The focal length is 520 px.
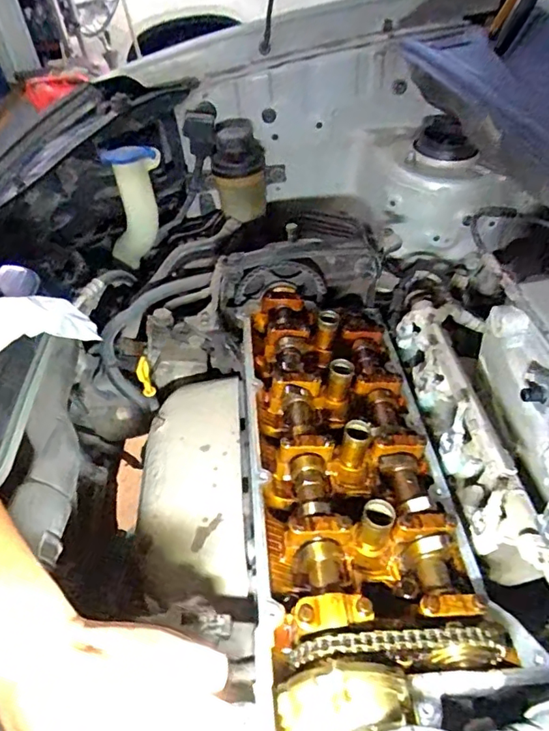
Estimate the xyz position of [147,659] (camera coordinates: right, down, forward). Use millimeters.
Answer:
(-75, 175, 306)

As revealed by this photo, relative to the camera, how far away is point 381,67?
0.84m

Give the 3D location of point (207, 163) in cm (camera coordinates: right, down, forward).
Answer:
(-11.0, -33.0, 84.1)

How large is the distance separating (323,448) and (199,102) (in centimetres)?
61.1

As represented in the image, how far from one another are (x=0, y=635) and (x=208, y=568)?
231 mm

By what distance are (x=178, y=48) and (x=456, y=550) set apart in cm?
86.4

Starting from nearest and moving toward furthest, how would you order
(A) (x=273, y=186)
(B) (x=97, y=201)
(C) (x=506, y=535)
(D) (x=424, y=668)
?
1. (D) (x=424, y=668)
2. (C) (x=506, y=535)
3. (B) (x=97, y=201)
4. (A) (x=273, y=186)

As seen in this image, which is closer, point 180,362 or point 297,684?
point 297,684

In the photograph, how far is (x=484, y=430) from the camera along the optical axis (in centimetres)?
50.3

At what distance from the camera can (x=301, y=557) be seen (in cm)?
44.8

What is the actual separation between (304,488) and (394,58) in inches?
27.43

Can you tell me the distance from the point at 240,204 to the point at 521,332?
48.4cm

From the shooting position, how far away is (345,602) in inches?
15.62

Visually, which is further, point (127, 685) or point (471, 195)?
point (471, 195)

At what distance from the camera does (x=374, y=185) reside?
33.92 inches

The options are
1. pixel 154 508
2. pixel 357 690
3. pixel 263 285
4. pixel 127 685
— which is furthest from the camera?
pixel 263 285

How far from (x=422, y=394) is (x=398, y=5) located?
69.4 centimetres

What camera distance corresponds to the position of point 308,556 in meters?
0.44

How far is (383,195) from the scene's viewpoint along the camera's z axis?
852 millimetres

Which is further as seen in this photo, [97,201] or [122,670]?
[97,201]

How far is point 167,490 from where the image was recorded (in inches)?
22.61

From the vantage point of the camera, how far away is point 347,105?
0.86m

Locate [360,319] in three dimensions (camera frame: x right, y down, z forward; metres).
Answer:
(0.114, -0.061, 0.685)
